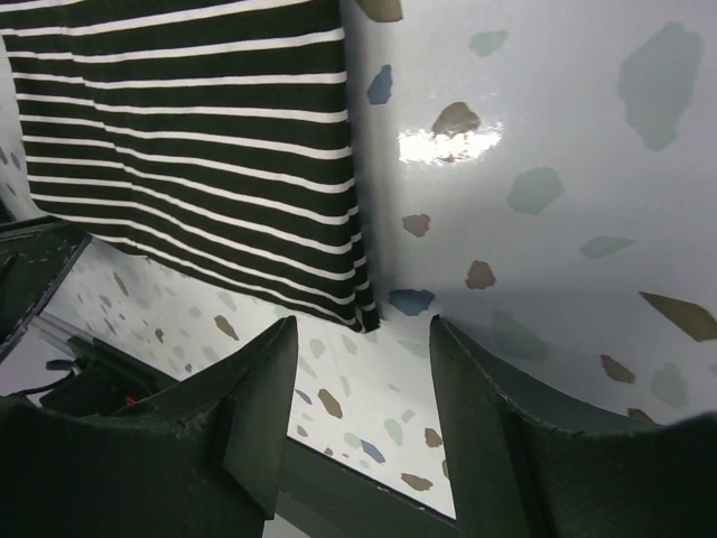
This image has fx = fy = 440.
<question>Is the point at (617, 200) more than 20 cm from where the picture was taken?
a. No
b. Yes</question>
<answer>a</answer>
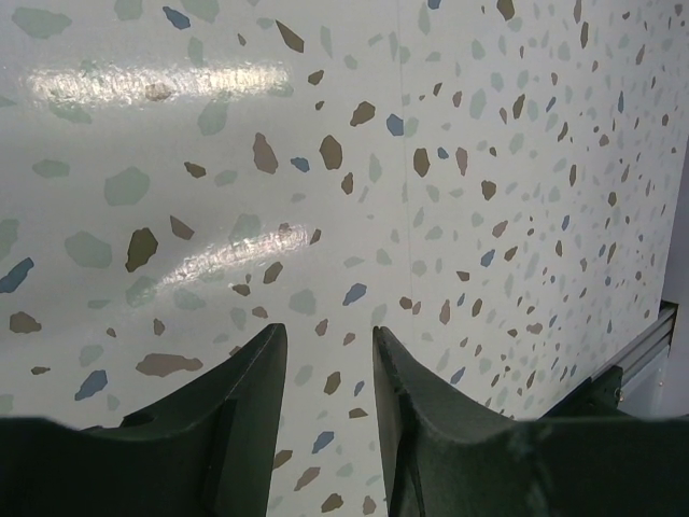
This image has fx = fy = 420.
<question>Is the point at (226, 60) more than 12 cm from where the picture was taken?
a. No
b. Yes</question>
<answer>b</answer>
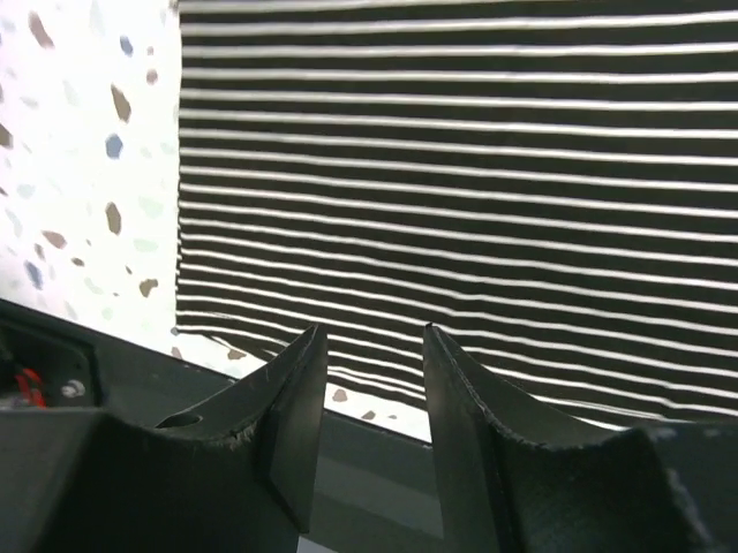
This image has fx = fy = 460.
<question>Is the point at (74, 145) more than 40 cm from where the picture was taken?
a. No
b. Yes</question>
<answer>a</answer>
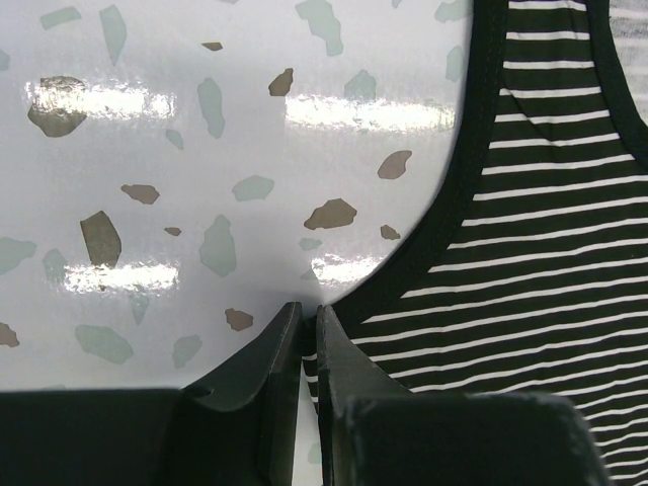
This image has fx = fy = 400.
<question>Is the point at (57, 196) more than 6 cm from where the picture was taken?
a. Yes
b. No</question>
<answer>a</answer>
